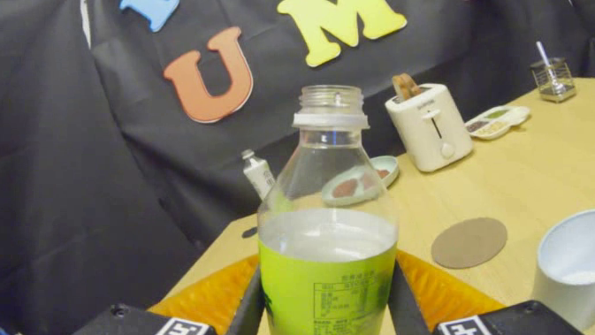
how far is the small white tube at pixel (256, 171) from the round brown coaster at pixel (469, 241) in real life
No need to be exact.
Somewhere around 47 centimeters.

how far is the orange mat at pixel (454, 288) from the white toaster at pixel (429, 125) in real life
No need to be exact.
Somewhere around 47 centimeters.

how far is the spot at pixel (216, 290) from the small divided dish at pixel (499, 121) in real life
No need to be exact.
Somewhere around 69 centimeters.

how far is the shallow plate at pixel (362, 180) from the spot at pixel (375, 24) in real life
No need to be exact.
Somewhere around 81 centimeters.

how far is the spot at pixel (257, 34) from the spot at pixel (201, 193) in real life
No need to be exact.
Somewhere around 64 centimeters.

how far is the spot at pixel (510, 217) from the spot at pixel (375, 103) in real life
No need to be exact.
Somewhere around 58 centimeters.

